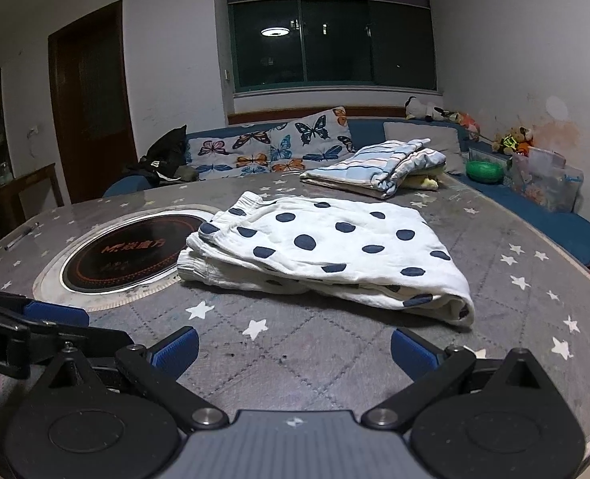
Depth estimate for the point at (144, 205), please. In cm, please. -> 56.0 centimeters.
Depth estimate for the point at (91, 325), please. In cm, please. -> 22.6 centimeters.
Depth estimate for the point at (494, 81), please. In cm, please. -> 168.1 centimeters.
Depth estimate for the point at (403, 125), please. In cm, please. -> 195.9 centimeters.
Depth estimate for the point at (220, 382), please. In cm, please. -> 17.4 centimeters.
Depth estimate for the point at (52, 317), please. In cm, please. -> 15.8 centimeters.
